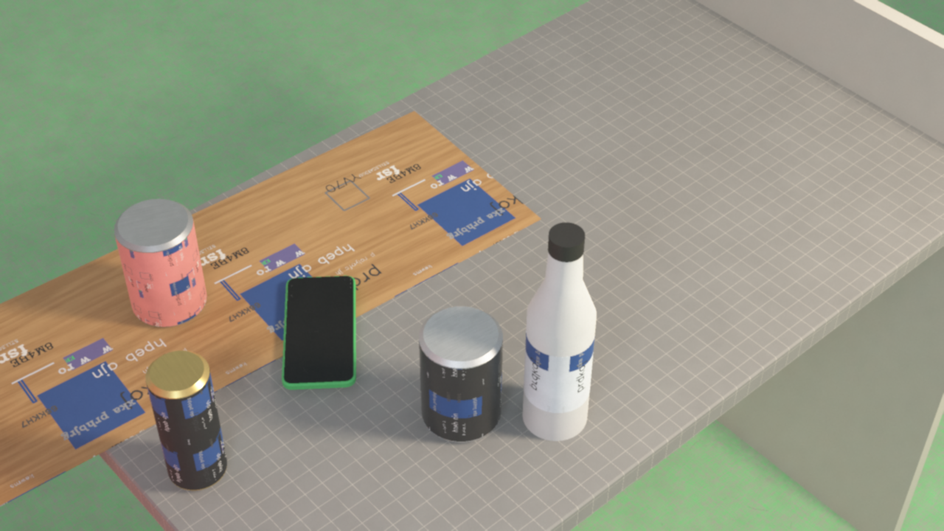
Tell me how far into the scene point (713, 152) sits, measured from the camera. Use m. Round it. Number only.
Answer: 1.6
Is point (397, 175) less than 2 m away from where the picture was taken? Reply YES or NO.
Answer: YES.
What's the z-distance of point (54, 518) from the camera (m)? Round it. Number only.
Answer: 2.1
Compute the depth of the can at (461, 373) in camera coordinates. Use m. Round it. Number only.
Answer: 1.2
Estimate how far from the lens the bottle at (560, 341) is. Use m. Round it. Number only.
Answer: 1.2
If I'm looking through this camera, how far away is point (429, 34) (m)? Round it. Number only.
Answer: 2.9
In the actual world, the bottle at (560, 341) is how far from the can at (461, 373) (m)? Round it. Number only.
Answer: 0.1
